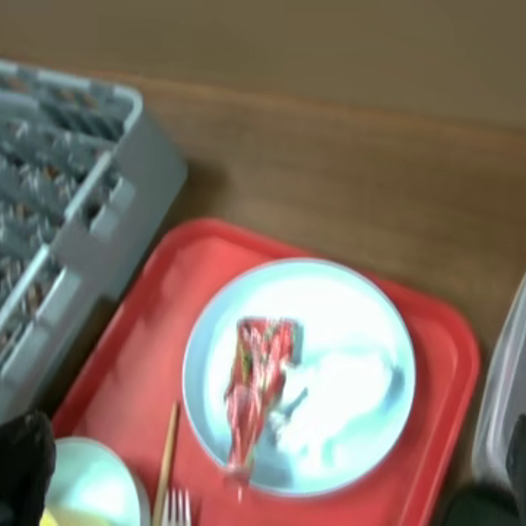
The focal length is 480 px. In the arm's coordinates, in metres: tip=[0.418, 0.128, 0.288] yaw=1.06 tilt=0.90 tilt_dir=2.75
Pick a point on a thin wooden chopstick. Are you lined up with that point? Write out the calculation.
Thin wooden chopstick: pixel (173, 422)
Going straight down, the gripper lands at: (334, 481)
Offset right in the picture ≈ -0.130 m
Offset up in the picture ≈ 0.043 m
Picture right, in the arm's axes = (cos(yaw), sin(yaw)) = (cos(1.06), sin(1.06)) = (0.489, 0.872)
Picture up, in the arm's axes = (-sin(yaw), cos(yaw)) = (-0.872, 0.489)
Move = offset right · picture right + offset up · picture up = -0.130 · (0.489, 0.872) + 0.043 · (-0.872, 0.489) = (-0.101, -0.092) m
Target = tip + move = (0.418, 0.128) + (-0.101, -0.092) = (0.317, 0.036) m
Distance to move = √((-0.101)² + (-0.092)²) = 0.137 m
Lined up (within 0.02 m)? 0.137 ≥ 0.02, so no
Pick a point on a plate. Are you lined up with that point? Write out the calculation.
Plate: pixel (309, 291)
Going straight down, the gripper lands at: (334, 481)
Offset right in the picture ≈ -0.016 m
Offset up in the picture ≈ 0.148 m
Picture right, in the arm's axes = (cos(yaw), sin(yaw)) = (cos(1.06), sin(1.06)) = (0.489, 0.872)
Picture up, in the arm's axes = (-sin(yaw), cos(yaw)) = (-0.872, 0.489)
Move = offset right · picture right + offset up · picture up = -0.016 · (0.489, 0.872) + 0.148 · (-0.872, 0.489) = (-0.137, 0.058) m
Target = tip + move = (0.418, 0.128) + (-0.137, 0.058) = (0.281, 0.186) m
Distance to move = √((-0.137)² + 0.058²) = 0.149 m
Lined up (within 0.02 m)? 0.149 ≥ 0.02, so no
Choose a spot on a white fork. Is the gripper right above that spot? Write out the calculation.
White fork: pixel (176, 496)
Going straight down, the gripper lands at: (334, 481)
Offset right in the picture ≈ -0.122 m
Offset up in the picture ≈ -0.011 m
Picture right, in the arm's axes = (cos(yaw), sin(yaw)) = (cos(1.06), sin(1.06)) = (0.489, 0.872)
Picture up, in the arm's axes = (-sin(yaw), cos(yaw)) = (-0.872, 0.489)
Move = offset right · picture right + offset up · picture up = -0.122 · (0.489, 0.872) + (-0.011) · (-0.872, 0.489) = (-0.050, -0.112) m
Target = tip + move = (0.418, 0.128) + (-0.050, -0.112) = (0.368, 0.016) m
Distance to move = √((-0.050)² + (-0.112)²) = 0.123 m
Lined up (within 0.02 m)? 0.123 ≥ 0.02, so no
